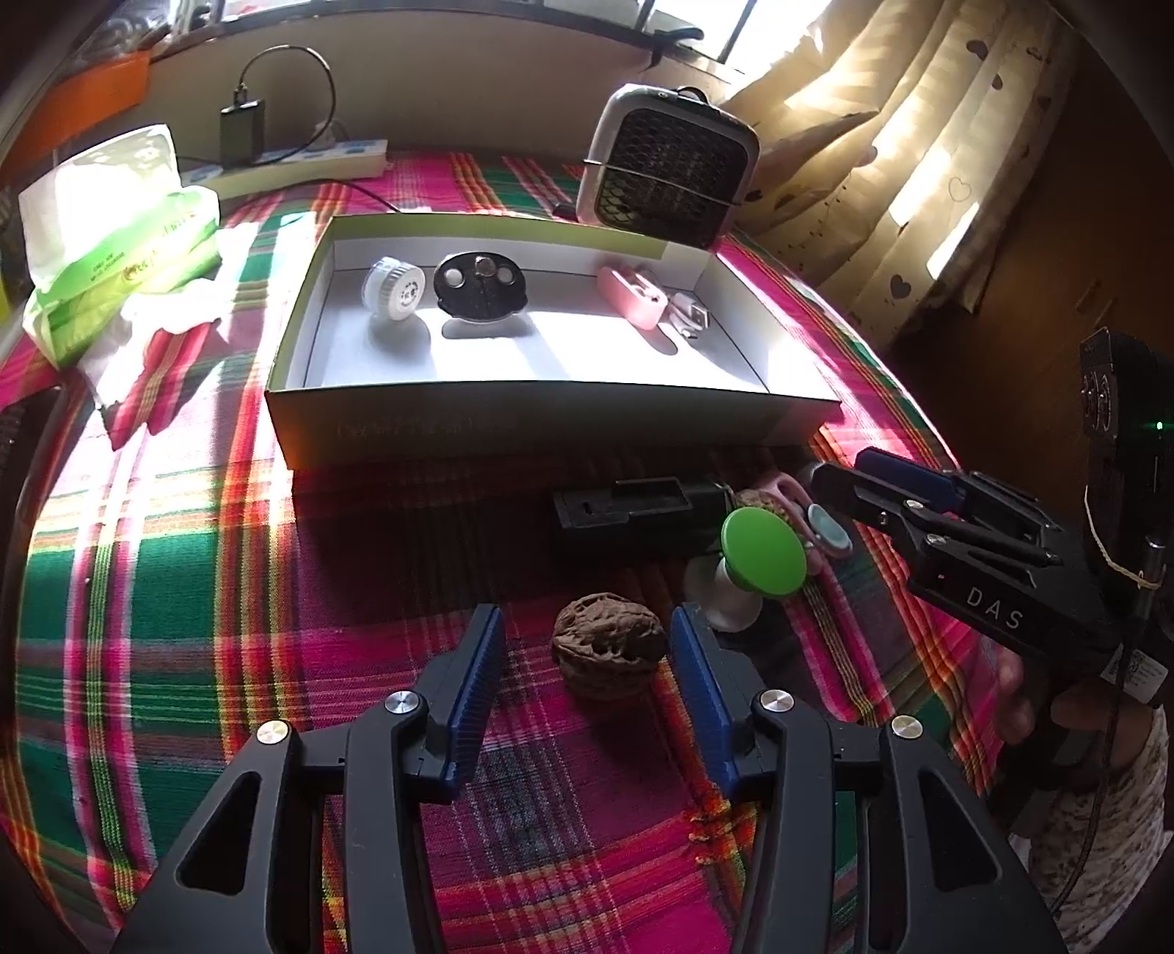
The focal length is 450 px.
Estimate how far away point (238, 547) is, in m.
0.113
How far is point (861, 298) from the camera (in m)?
0.737
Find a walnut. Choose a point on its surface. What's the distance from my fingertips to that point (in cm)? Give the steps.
Where the fingertips would meet: at (585, 616), depth ≈ 13.1 cm
Walnut: at (609, 643), depth ≈ 11.0 cm
Ahead = object depth − fingertip depth = 11.0 − 13.1 = -2.1 cm
Right of the fingertips ≈ 0.6 cm
Down from the fingertips ≈ 0.2 cm
Distance = √(ahead² + right² + down²) = √((-2.1)² + 0.6² + 0.2²) = 2.2 cm
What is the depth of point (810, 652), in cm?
15.3
